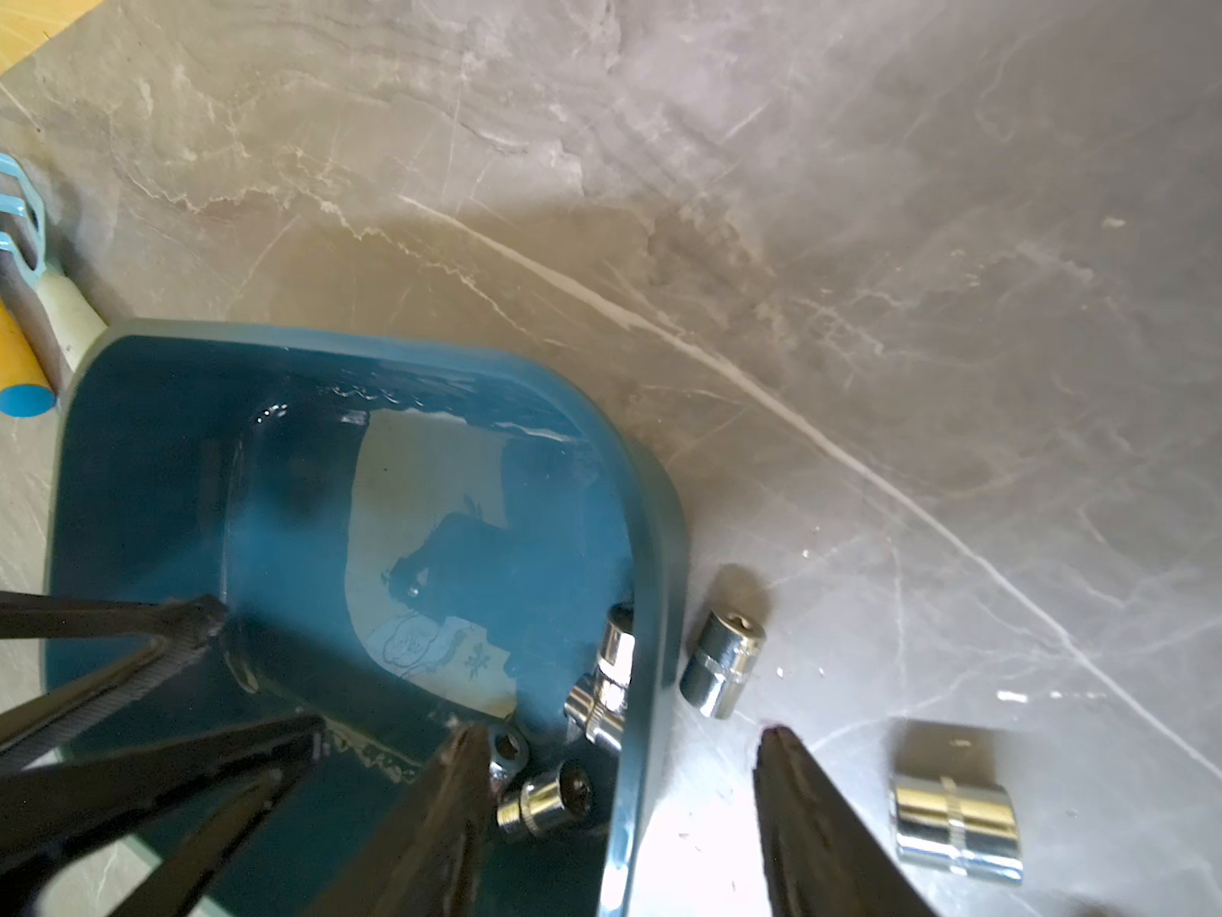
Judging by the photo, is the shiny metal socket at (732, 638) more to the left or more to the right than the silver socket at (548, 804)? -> right
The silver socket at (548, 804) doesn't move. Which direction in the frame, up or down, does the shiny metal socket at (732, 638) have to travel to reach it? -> down
